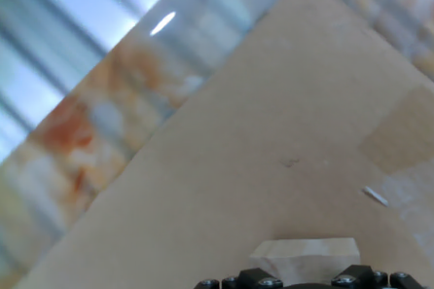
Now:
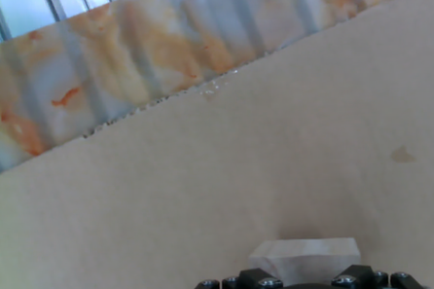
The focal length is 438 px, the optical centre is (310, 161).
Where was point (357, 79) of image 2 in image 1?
[111, 271]
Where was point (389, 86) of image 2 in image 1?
[142, 266]
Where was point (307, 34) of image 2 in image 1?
[54, 243]
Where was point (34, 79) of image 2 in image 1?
out of view
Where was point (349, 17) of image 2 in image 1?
[86, 210]
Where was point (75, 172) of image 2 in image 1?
out of view
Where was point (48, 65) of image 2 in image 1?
out of view
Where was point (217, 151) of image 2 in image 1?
out of view
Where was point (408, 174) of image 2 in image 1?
out of view
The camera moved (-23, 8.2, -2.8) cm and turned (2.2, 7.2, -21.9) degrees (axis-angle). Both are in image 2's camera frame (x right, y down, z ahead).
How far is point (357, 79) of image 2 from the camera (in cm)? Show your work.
In image 1: (111, 271)
Lens distortion: small
Without the rotation = (111, 271) rotated by (-2.2, -7.2, 21.9) degrees = (6, 197)
Disparity in x = 6 - 357 = -351 px
Pixels from centre = 6 - 310 = -304 px
Depth = (focal length * move right - pixels from centre * move ahead) / disparity = (438 * (-23) - (-304) * (-2.8)) / (-351) = (-10074 - 851.2) / (-351) = -10925.2 / (-351) = 31.1 cm
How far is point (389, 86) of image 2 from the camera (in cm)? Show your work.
In image 1: (142, 266)
Lens distortion: small
Without the rotation = (142, 266) rotated by (-2.2, -7.2, 21.9) degrees = (42, 204)
Disparity in x = 42 - 389 = -347 px
Pixels from centre = 42 - 310 = -268 px
Depth = (focal length * move right - pixels from centre * move ahead) / disparity = (438 * (-23) - (-268) * (-2.8)) / (-347) = (-10074 - 750.4) / (-347) = -10824.4 / (-347) = 31.2 cm
